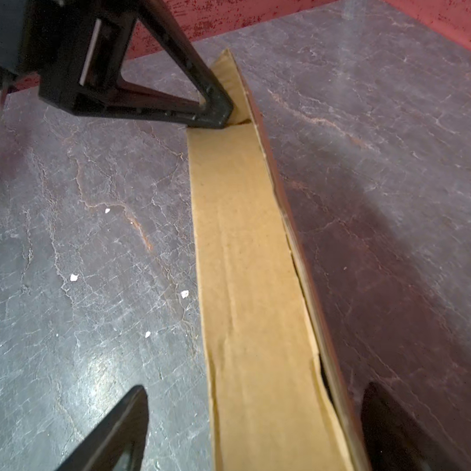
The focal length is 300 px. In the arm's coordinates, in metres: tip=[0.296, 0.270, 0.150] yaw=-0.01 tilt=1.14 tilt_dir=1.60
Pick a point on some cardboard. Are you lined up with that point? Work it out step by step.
Cardboard: pixel (289, 454)
Going straight down, the gripper lands at: (247, 402)
Gap right in the image ≈ 0.012 m
Gap up in the image ≈ -0.013 m
Image right, in the arm's axes = (cos(yaw), sin(yaw)) = (cos(-0.01), sin(-0.01)) = (1.000, -0.010)
Image up, in the arm's axes = (-sin(yaw), cos(yaw)) = (0.010, 1.000)
Move = gap right × image right + gap up × image up = 0.012 × (1.000, -0.010) + (-0.013) × (0.010, 1.000) = (0.012, -0.013) m
Target = tip + move = (0.296, 0.270) + (0.012, -0.013) = (0.308, 0.257) m
Length of the move = √(0.012² + (-0.013)²) = 0.018 m
Lined up (within 0.02 m)? 0.018 < 0.02, so yes
